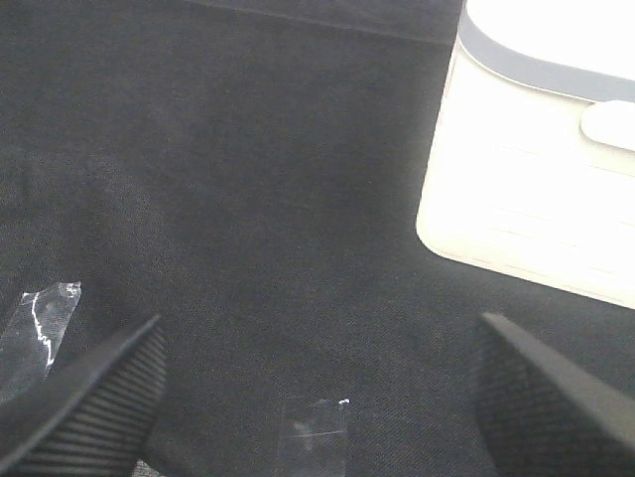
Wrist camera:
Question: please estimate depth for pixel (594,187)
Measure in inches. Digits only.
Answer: 12.7

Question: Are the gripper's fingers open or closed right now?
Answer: The gripper is open, with a wide gap between its two fingers.

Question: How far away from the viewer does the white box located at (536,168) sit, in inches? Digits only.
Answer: 12.8

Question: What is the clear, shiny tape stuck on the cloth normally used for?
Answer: Tape like that is normally used to stick things together or hold them in place.

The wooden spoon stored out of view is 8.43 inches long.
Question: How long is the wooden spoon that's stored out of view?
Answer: 8.43 inches

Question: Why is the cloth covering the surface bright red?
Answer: It isn't red; it's black.

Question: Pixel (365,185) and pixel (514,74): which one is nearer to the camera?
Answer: pixel (514,74)

